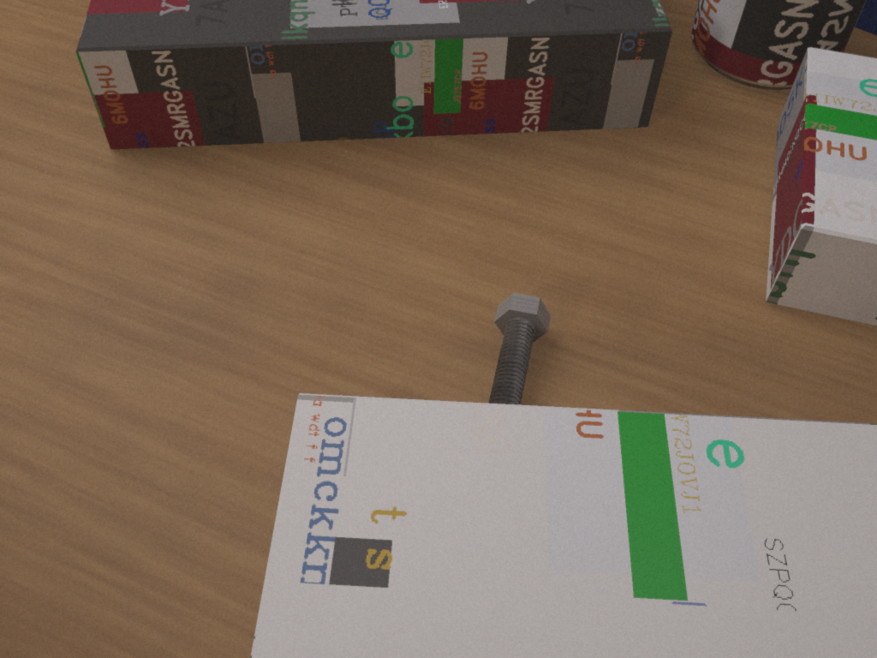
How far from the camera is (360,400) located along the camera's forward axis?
0.625ft

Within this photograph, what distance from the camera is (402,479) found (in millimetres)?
179

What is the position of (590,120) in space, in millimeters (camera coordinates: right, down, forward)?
(50, -69, 289)

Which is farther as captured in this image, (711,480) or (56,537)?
(56,537)

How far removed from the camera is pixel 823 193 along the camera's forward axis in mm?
231

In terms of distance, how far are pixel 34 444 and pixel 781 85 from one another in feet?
0.851

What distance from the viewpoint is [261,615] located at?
0.161 meters

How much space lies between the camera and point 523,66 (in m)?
0.270

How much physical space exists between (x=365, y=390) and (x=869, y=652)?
0.126 meters

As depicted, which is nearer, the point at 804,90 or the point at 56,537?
the point at 56,537

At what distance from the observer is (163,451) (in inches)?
8.47

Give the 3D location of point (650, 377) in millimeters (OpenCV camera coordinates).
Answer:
(56, 13, 231)

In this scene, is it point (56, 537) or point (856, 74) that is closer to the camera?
point (56, 537)

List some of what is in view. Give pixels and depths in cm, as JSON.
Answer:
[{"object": "bolt", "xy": [516, 344], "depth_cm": 22.5}]

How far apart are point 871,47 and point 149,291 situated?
0.889 feet

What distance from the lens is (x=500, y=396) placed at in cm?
21.5

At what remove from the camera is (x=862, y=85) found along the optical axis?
26.0 centimetres

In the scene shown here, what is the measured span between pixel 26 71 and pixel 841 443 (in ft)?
0.934
